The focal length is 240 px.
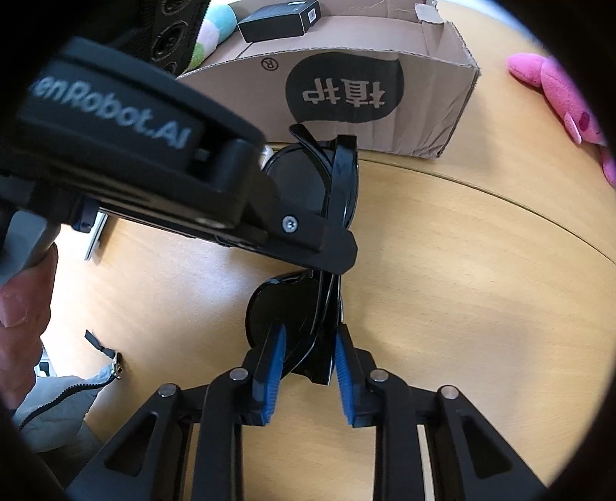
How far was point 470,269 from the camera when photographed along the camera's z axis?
13.7 cm

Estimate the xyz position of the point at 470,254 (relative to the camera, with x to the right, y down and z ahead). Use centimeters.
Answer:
(11.6, -0.5, 13.9)

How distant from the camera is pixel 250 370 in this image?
82mm

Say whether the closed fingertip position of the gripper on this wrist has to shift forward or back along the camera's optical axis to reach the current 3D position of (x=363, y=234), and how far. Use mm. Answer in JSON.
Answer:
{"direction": "forward", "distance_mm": 31}

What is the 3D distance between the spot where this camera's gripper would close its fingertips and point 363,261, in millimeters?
58

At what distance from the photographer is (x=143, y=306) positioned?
19.3 cm

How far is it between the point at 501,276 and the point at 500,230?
0.119ft

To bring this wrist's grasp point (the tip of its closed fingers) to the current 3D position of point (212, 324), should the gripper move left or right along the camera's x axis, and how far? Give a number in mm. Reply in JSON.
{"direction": "left", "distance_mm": 76}

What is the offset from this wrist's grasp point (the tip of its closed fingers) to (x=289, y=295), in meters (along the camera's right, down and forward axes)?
(-0.012, -0.016, 0.013)

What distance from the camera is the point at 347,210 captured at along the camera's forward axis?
0.379ft

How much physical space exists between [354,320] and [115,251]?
28.9 centimetres

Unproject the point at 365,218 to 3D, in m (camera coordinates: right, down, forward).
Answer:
(0.041, -0.031, 0.162)

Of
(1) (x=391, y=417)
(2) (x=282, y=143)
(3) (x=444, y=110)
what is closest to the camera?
(1) (x=391, y=417)

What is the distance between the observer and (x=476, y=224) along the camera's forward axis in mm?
142

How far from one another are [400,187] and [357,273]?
0.073m

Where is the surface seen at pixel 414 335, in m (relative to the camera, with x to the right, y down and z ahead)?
(0.071, 0.049, 0.139)

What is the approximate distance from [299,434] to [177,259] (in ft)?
0.586

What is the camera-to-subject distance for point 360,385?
0.234 feet

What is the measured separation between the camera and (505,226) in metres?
0.135

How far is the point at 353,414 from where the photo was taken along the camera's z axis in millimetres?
62

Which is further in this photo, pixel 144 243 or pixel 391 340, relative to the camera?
pixel 144 243

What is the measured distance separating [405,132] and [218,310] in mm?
188

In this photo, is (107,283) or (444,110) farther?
(107,283)

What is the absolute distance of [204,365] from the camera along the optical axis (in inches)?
6.42

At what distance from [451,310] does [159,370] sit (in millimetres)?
252

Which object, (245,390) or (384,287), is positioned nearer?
(245,390)

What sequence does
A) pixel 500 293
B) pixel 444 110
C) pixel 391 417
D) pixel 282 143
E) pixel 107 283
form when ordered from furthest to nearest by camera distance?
pixel 107 283
pixel 282 143
pixel 500 293
pixel 444 110
pixel 391 417
